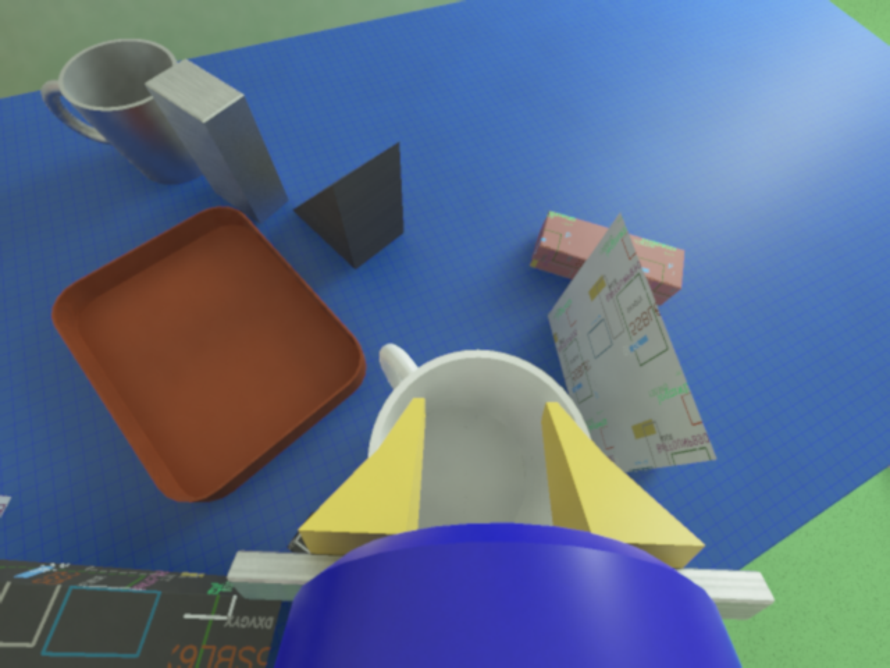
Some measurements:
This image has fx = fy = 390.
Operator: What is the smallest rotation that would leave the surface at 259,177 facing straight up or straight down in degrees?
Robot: 90
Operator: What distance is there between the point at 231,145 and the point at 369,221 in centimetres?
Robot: 10
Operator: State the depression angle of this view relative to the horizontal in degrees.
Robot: 67
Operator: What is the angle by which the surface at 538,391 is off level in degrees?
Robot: 89
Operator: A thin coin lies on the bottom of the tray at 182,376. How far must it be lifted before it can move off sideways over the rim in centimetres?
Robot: 2
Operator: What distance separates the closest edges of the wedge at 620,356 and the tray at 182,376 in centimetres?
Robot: 14
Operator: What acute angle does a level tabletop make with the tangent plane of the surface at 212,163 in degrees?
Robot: 90
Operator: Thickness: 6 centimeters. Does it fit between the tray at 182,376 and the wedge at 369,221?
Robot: no
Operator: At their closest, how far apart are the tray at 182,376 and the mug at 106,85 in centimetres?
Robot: 5
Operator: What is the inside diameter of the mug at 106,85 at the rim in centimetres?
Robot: 7
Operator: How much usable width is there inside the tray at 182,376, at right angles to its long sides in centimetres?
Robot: 14
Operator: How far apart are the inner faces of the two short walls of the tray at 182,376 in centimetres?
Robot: 18
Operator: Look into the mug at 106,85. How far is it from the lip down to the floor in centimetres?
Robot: 7
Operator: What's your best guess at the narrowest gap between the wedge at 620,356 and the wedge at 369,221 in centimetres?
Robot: 14
